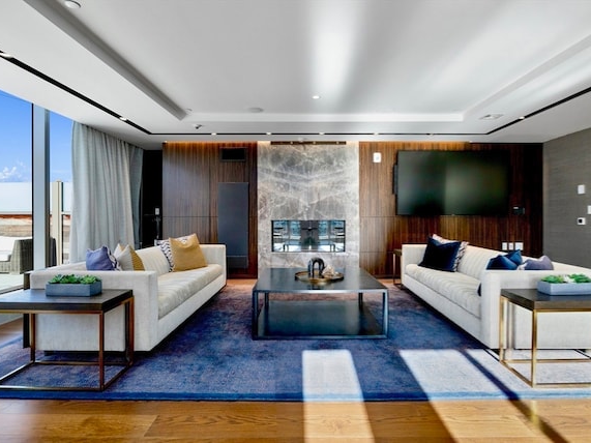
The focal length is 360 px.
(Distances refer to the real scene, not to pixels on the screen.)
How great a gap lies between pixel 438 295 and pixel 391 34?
2.59 m

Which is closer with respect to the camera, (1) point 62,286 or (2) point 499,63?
(1) point 62,286

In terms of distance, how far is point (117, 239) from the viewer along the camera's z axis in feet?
19.1

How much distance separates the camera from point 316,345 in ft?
9.82

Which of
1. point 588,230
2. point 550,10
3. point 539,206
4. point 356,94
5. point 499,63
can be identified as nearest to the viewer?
point 550,10

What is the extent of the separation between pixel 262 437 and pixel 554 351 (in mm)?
2455

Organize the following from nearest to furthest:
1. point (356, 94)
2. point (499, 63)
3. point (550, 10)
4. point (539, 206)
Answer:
1. point (550, 10)
2. point (499, 63)
3. point (356, 94)
4. point (539, 206)

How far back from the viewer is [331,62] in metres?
3.25

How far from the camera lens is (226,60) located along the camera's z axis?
3.24 metres

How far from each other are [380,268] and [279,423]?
4.58 metres

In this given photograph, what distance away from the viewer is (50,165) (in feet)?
15.1

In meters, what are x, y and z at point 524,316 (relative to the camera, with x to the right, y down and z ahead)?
(1.75, 0.73, 2.75)

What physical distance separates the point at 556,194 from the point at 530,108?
2313 mm

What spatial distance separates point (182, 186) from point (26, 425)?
466 cm

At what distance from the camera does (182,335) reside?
326 centimetres

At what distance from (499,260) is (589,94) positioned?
2.12 m

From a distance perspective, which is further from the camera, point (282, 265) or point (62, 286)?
point (282, 265)

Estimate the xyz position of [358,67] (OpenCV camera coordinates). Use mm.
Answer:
(589, -1430, 3366)

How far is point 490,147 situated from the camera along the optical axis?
246 inches

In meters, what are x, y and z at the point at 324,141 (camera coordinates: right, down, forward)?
(0.49, -1.35, 6.09)

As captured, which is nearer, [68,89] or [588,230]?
[68,89]

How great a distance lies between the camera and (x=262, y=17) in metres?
2.52

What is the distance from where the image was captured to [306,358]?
8.90ft
